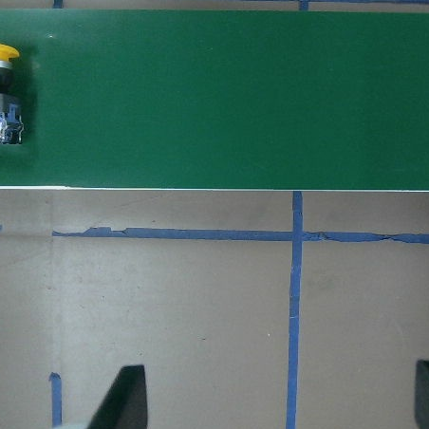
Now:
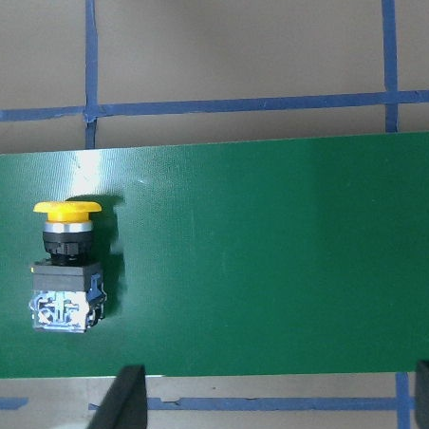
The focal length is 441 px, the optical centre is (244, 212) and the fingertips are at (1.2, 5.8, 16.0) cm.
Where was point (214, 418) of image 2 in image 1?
[153, 243]
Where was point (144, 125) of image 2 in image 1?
[102, 5]
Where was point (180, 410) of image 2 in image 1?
[126, 237]
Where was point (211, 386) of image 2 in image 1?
[151, 220]
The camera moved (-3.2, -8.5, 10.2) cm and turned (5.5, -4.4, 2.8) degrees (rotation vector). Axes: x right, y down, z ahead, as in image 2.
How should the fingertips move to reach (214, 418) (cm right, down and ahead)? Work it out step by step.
Match in image 1: (153, 243)
Lens distortion: small
Corrected for the turn = (153, 243) rotated by (-5.5, 4.4, -2.8) degrees = (190, 289)
Parallax in y = 289 - 418 = -129 px
Pixels from centre = 289 - 212 = 77 px
Depth = (focal length · move down - pixels from centre · move ahead) / parallax = (441 · (-8.5) - 77 · 10.2) / (-129) = (-3748.5 - 785.4) / (-129) = -4533.9 / (-129) = 35.1 cm
Right of the camera = (x - centre x) · depth / focal length = (214 - 244) · 35.1 / 441 = -2.4 cm
Down from the camera = (y - centre y) · depth / focal length = (418 - 212) · 35.1 / 441 = 16.4 cm
From the fingertips = (right, down, depth) - fingertips = (-2.4, 16.4, 35.1) - (1.2, 5.8, 16.0) = (-3.6, 10.6, 19.1) cm
Would the fingertips close on that exact spot? no
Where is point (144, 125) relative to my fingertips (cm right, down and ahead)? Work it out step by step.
Match in image 1: (102, 5)
Lens distortion: small
Corrected for the turn = (102, 5) rotated by (-5.5, 4.4, -2.8) degrees = (135, 64)
Parallax in y = 64 - 125 = -61 px
Pixels from centre = 64 - 212 = -148 px
Depth = (focal length · move down - pixels from centre · move ahead) / parallax = (441 · (-8.5) - (-148) · 10.2) / (-61) = (-3748.5 - (-1509.6)) / (-61) = -2238.9 / (-61) = 36.7 cm
Right of the camera = (x - centre x) · depth / focal length = (144 - 244) · 36.7 / 441 = -8.3 cm
Down from the camera = (y - centre y) · depth / focal length = (125 - 212) · 36.7 / 441 = -7.2 cm
From the fingertips = (right, down, depth) - fingertips = (-8.3, -7.2, 36.7) - (1.2, 5.8, 16.0) = (-9.5, -13.0, 20.7) cm
Would the fingertips close on that exact spot? no
